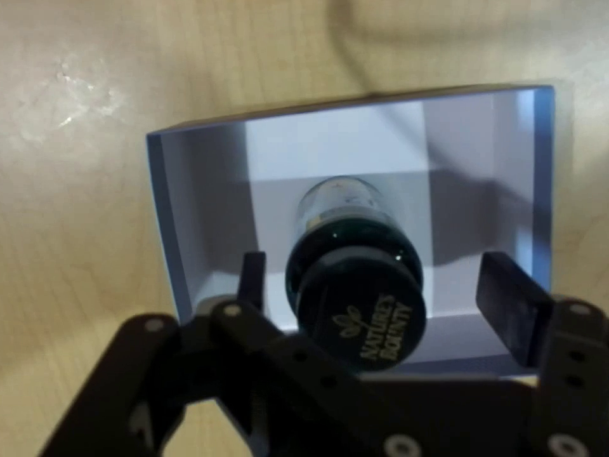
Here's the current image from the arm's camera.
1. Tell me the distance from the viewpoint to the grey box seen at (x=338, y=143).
23.2cm.
